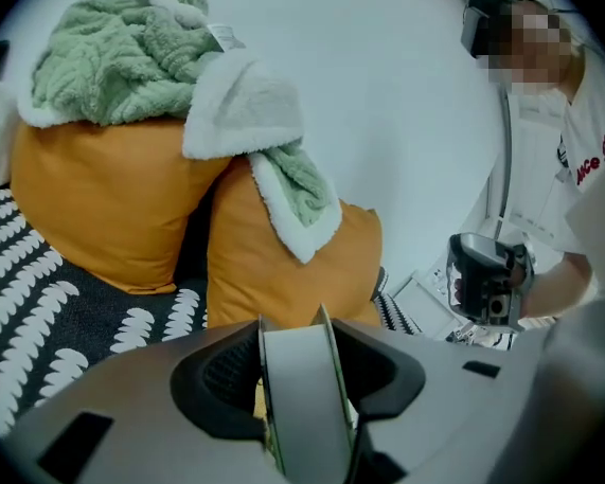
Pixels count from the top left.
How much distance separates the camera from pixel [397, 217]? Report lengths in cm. Somewhere near 81.8 cm.
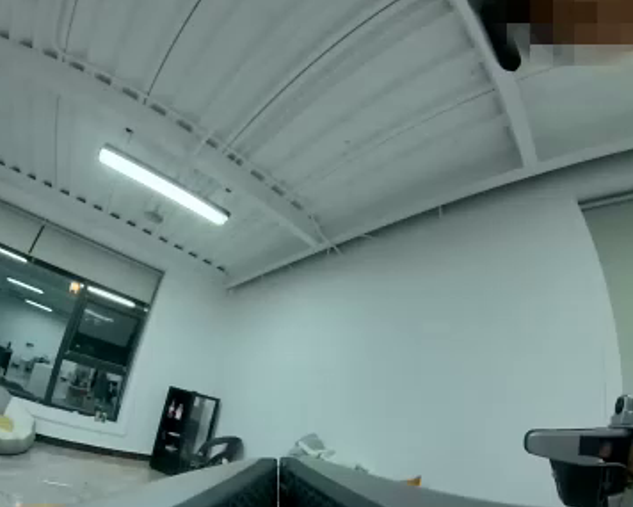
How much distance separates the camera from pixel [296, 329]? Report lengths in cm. Somewhere near 257.3 cm.
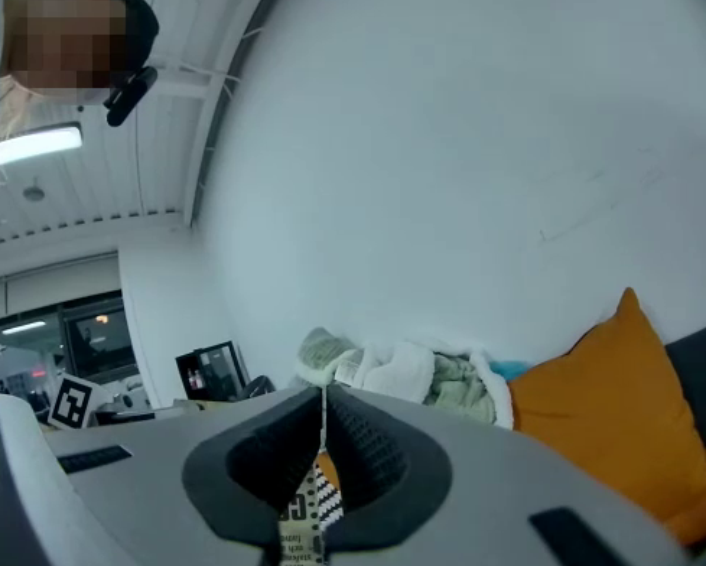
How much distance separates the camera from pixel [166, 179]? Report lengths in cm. Somewhere near 167.4 cm.
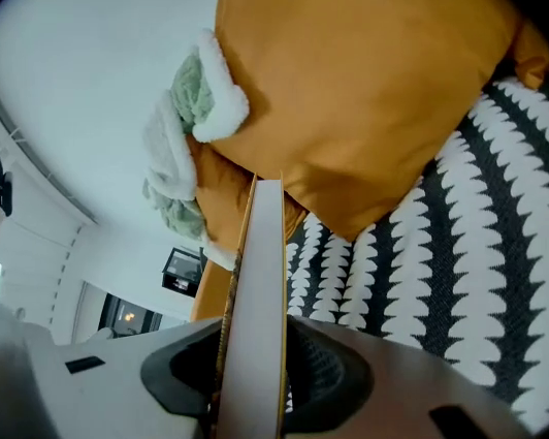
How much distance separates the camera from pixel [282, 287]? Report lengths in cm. Somewhere near 9.2 cm.
